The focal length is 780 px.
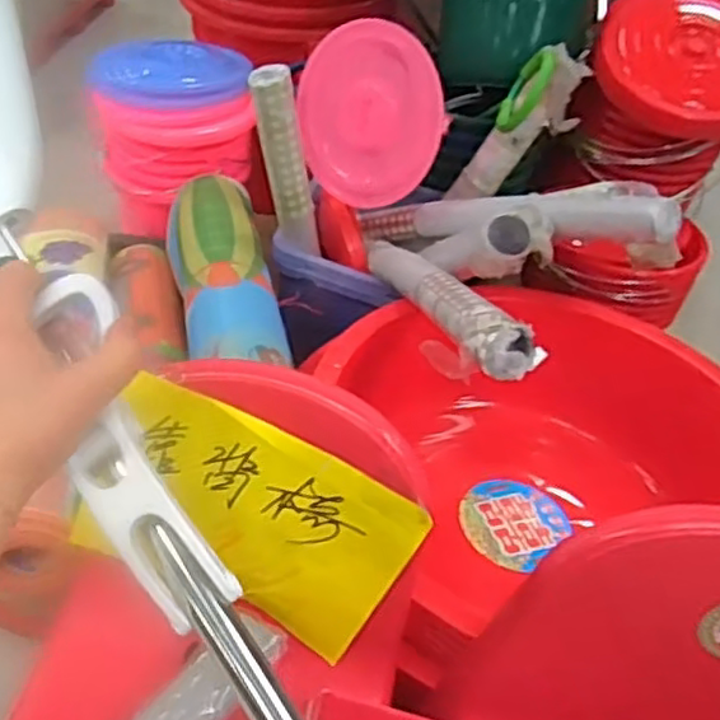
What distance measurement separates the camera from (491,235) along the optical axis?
1.264 m

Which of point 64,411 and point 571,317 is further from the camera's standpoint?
point 571,317

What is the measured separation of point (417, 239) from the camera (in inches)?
62.43

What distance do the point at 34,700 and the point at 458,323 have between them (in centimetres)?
68.3

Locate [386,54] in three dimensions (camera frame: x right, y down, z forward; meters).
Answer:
(0.036, -0.524, 1.372)

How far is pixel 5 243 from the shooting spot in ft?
1.353

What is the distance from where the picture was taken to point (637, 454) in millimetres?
1363

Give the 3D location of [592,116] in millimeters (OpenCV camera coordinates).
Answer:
(459, -502, 1734)

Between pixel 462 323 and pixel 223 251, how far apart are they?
0.472 metres

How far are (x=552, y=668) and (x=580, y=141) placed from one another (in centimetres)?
134.8

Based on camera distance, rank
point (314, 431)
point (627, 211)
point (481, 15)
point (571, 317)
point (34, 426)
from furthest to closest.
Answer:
point (481, 15)
point (571, 317)
point (627, 211)
point (314, 431)
point (34, 426)

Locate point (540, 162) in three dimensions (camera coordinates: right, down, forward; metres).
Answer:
(0.387, -0.446, 1.874)

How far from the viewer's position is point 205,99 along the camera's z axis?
1.660m

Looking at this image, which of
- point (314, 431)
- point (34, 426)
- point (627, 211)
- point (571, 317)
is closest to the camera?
point (34, 426)

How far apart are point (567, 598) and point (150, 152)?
1322 millimetres

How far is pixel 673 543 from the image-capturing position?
0.639 metres

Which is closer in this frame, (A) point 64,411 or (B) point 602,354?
(A) point 64,411

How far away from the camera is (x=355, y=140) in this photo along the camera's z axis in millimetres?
1484

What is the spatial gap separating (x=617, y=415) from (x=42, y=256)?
104.0cm

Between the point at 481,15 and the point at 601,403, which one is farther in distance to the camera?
the point at 481,15

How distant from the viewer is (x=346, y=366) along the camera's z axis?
124.0 centimetres

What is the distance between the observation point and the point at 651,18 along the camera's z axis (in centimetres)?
162.3

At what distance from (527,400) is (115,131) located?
3.255ft
